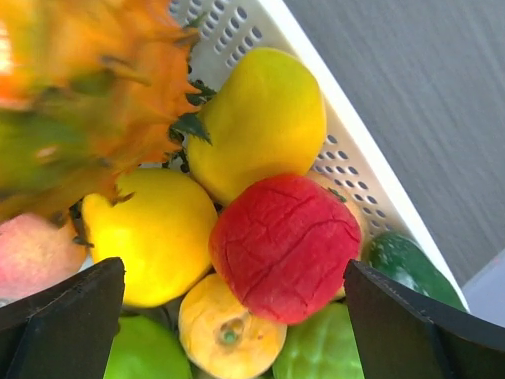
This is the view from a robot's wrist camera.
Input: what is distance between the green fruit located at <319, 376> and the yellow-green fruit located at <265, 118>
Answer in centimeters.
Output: 13.5 cm
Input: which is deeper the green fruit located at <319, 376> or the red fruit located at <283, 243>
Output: the green fruit
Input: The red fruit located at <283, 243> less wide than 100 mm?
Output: yes
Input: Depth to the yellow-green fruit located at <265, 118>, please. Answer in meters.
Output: 0.182 m
